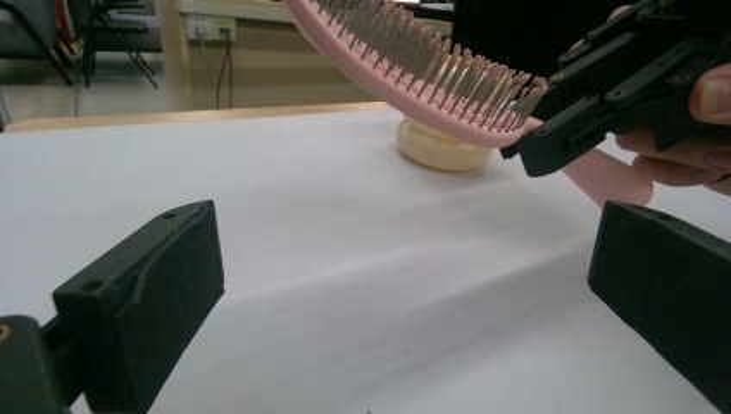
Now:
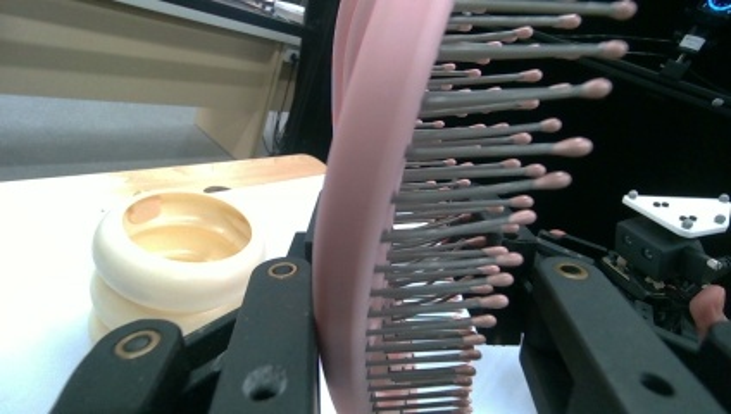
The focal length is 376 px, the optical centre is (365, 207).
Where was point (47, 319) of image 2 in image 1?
[369, 146]
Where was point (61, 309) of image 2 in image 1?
[373, 143]
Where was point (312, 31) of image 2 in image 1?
[462, 12]
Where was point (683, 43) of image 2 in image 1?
out of view
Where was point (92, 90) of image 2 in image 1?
[290, 98]
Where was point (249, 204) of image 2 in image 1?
hidden
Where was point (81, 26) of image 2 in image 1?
[284, 49]
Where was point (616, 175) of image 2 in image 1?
out of view
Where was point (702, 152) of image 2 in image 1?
out of view
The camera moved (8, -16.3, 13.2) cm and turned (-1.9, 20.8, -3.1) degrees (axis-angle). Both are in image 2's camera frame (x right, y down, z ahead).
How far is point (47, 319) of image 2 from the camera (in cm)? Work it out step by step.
In image 1: (369, 146)
Lens distortion: small
Corrected for the turn = (369, 146) rotated by (1.9, -20.8, 3.1) degrees = (230, 125)
Parallax in y = 125 - 319 = -194 px
Pixels from centre = 125 - 207 = -82 px
Depth = (focal length * move down - pixels from centre * move ahead) / parallax = (376 * (-16.3) - (-82) * 13.2) / (-194) = (-6128.8 - (-1082.4)) / (-194) = -5046.4 / (-194) = 26.0 cm
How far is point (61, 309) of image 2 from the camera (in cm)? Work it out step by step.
In image 1: (373, 143)
Lens distortion: small
Corrected for the turn = (373, 143) rotated by (1.9, -20.8, 3.1) degrees = (235, 122)
Parallax in y = 122 - 309 = -187 px
Pixels from centre = 122 - 207 = -85 px
Depth = (focal length * move down - pixels from centre * move ahead) / parallax = (376 * (-16.3) - (-85) * 13.2) / (-187) = (-6128.8 - (-1122)) / (-187) = -5006.8 / (-187) = 26.8 cm
